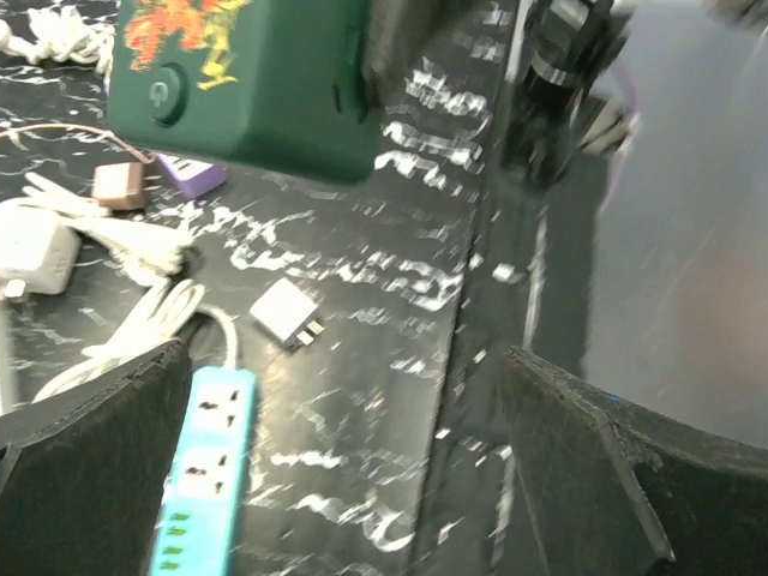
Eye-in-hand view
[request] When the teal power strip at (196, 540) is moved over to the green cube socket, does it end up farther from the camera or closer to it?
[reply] Closer.
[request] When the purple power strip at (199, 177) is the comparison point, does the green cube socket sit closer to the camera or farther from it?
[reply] Closer.
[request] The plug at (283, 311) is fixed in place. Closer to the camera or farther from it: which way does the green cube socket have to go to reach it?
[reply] Farther.
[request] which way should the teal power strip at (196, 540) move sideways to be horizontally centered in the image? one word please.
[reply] Right.
